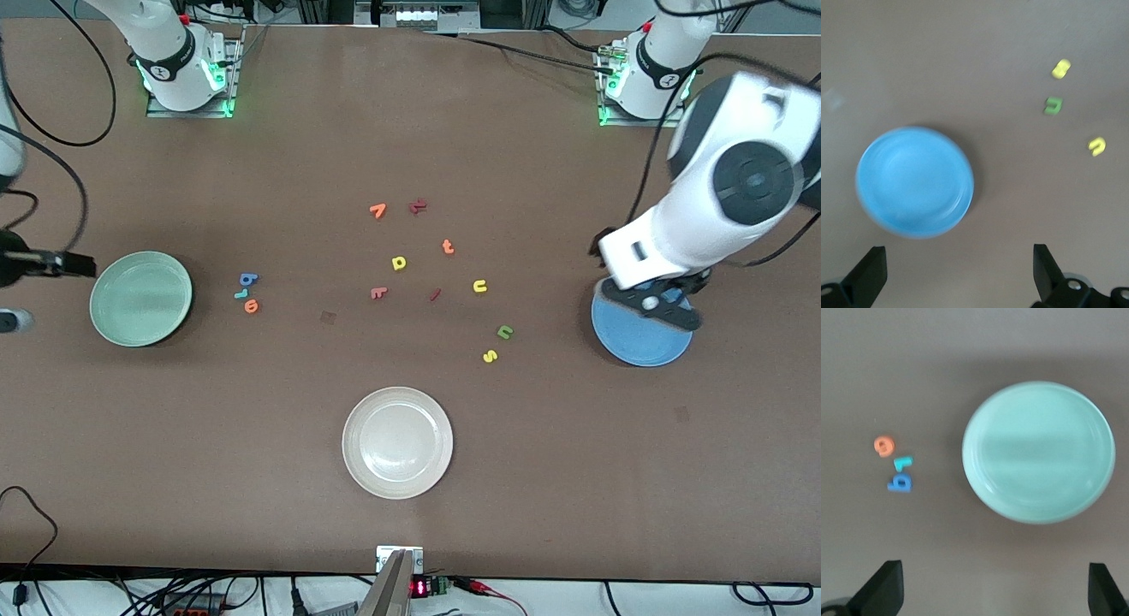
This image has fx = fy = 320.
Robot, how far up or down in your own frame do you need to shift to line up with the green plate at x=1039, y=451?
A: up: 3 centimetres
B: down: 3 centimetres
A
The green plate at x=1039, y=451, relative to the gripper: left side or right side?
A: left
B: right
B
Along the gripper's pointing direction, how far is the fingertip plane from the green plate at x=1039, y=451?
A: 60 centimetres
B: 28 centimetres
B
